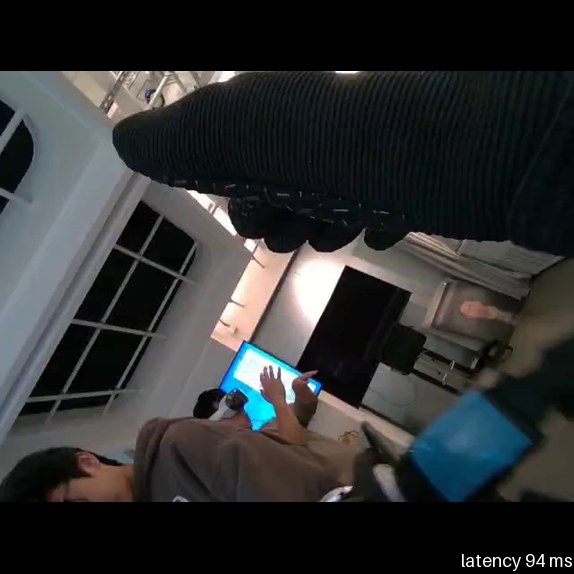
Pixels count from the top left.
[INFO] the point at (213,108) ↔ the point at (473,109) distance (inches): 2
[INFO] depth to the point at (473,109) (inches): 2
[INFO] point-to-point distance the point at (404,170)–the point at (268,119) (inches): 1
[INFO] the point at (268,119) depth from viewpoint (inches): 3
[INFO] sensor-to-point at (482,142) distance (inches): 2
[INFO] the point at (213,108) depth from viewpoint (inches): 3
